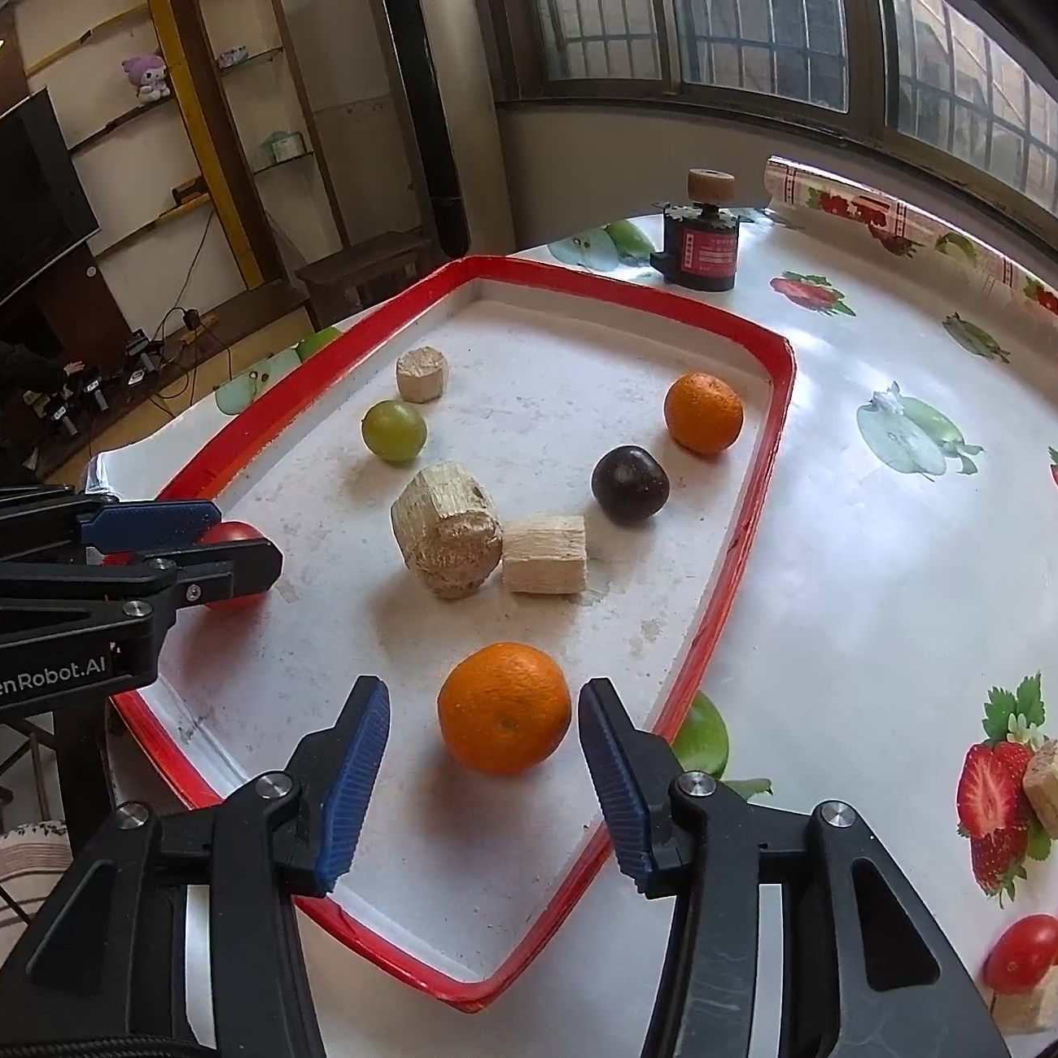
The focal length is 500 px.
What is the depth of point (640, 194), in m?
1.267
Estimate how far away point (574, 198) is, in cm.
149.0
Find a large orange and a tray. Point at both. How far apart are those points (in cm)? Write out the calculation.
Large orange: at (505, 703), depth ≈ 11.8 cm
Tray: at (469, 868), depth ≈ 12.1 cm
Difference in the image plane ≈ 5.2 cm
Depth difference = 12.1 - 11.8 = 0.3 cm
Distance = √(difference in the image plane² + depth difference²) = √(5.2² + 0.3²) = 5.2 cm
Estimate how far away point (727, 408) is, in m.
0.179
